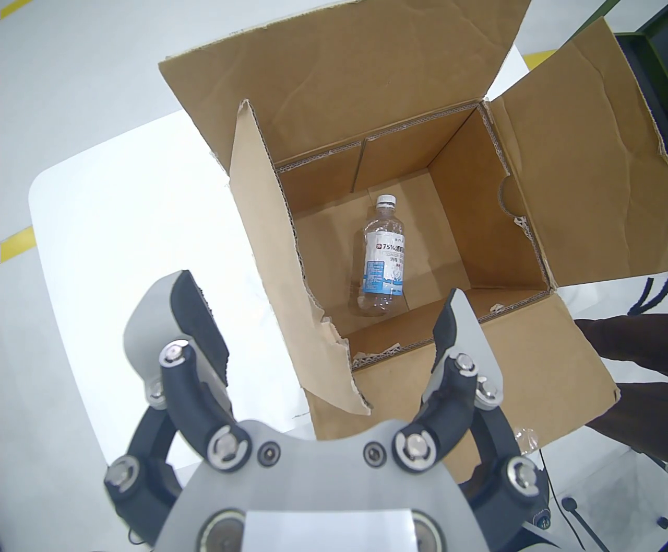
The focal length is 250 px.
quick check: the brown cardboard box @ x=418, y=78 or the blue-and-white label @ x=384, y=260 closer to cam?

The brown cardboard box, by the look of it.

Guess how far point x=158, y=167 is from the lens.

424 mm from the camera.

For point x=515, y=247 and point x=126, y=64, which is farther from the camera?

Point x=126, y=64, by depth.

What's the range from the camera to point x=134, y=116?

Looks like 1037 mm.

